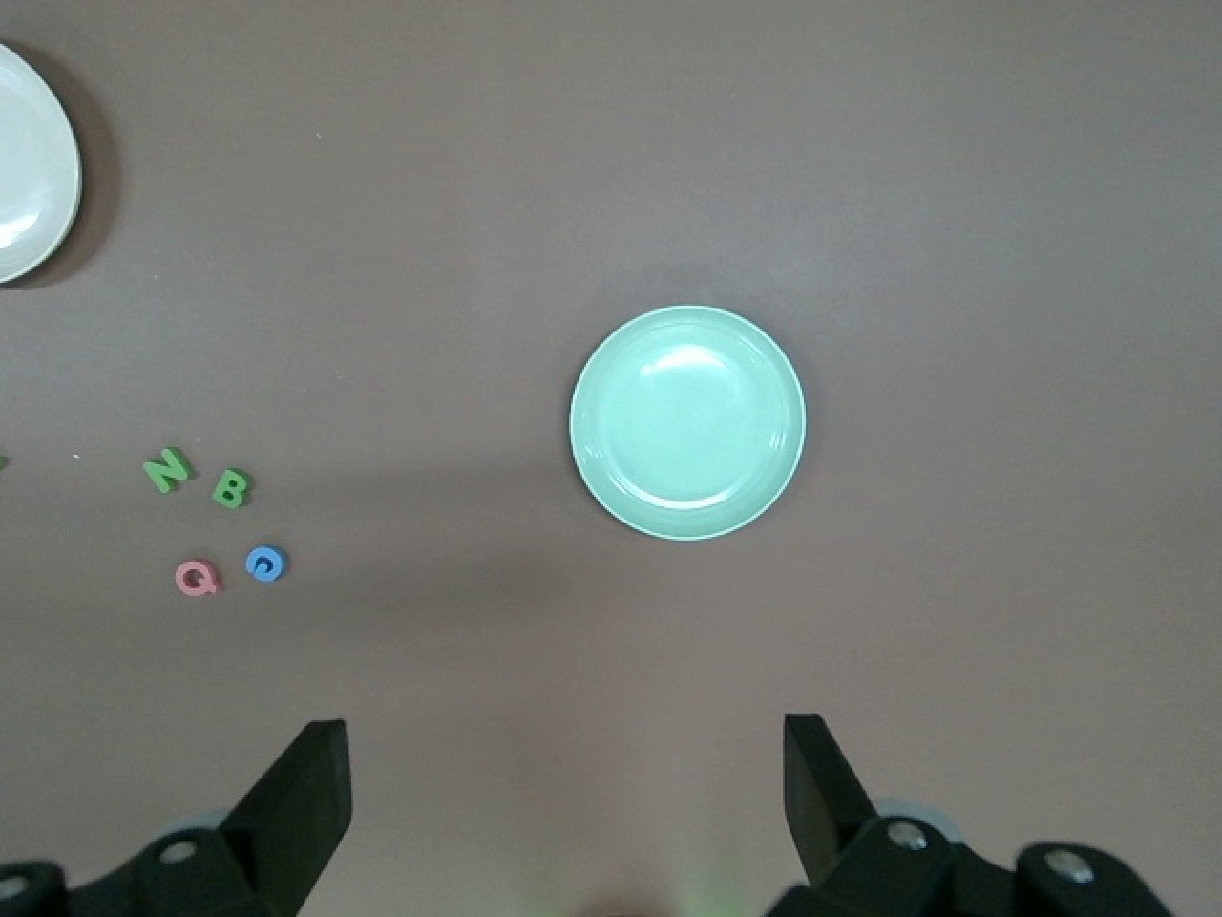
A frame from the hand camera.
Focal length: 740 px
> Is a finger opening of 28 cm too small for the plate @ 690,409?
no
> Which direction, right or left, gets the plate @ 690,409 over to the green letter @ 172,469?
left
